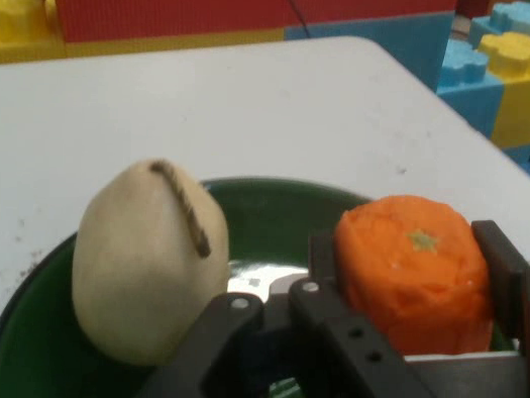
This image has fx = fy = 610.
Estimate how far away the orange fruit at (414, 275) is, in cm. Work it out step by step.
True size ≈ 4.0 cm
Edges: (342, 281), (487, 269)
Size in the image = √((487 - 342)² + (281 - 269)²) = 145 px
Depth = focal length · true size / size in the image = 610 · 4.0 / 145 = 16.8 cm
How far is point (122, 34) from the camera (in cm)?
79.0
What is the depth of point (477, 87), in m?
1.118
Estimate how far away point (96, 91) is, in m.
0.490
